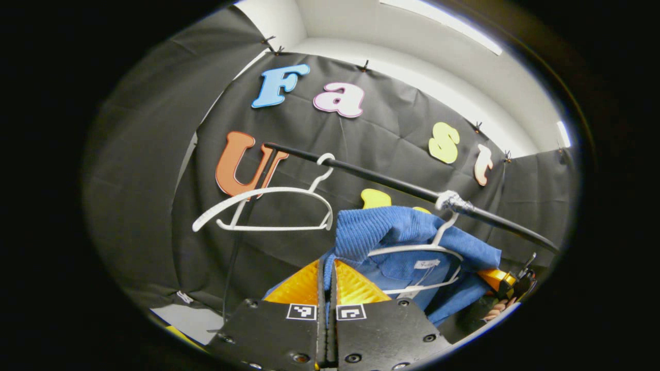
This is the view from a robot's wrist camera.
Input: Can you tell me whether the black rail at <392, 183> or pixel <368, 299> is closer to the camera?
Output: Pixel <368, 299>.
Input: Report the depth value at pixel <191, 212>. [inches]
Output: 21.4 in.
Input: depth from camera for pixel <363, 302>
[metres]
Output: 0.073 m.
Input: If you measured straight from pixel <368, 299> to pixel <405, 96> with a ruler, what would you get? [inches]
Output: 33.2 in.
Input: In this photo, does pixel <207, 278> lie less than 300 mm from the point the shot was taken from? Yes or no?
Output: No.
